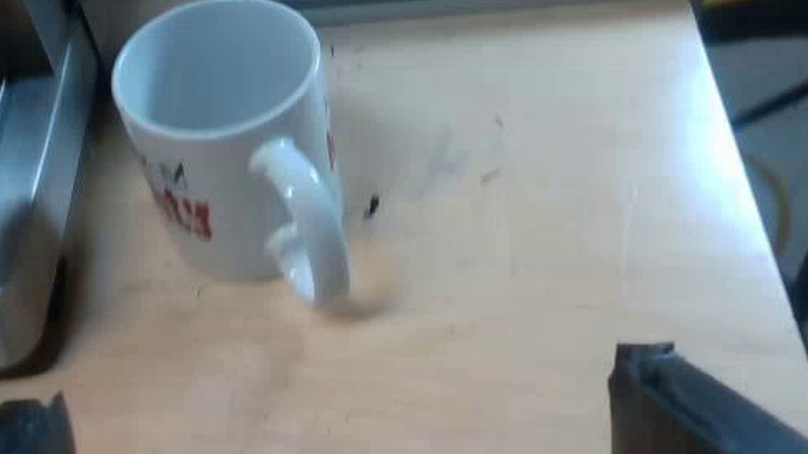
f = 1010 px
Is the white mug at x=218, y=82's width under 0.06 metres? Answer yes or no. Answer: no
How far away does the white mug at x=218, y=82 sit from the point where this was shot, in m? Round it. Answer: 0.44 metres
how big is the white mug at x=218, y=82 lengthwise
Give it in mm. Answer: 117 millimetres
